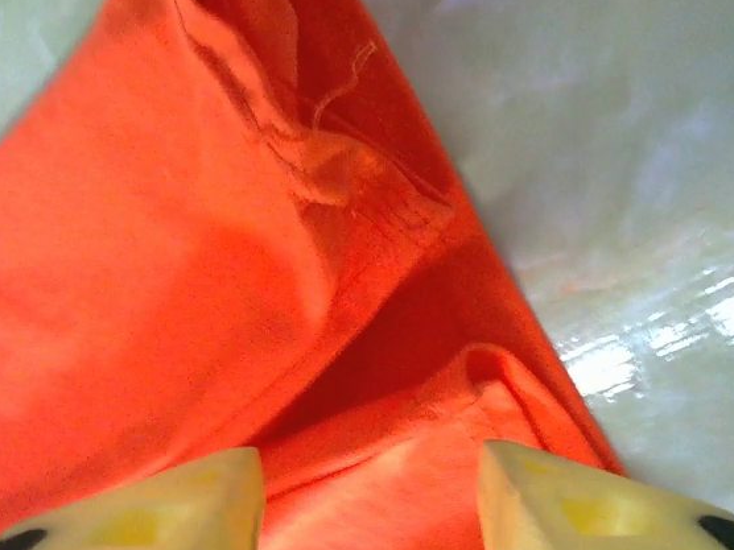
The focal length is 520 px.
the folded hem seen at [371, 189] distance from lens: 12 cm
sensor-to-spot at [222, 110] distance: 12 cm
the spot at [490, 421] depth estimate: 13 cm
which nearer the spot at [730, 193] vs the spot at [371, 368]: the spot at [730, 193]
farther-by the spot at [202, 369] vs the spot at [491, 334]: 3 cm
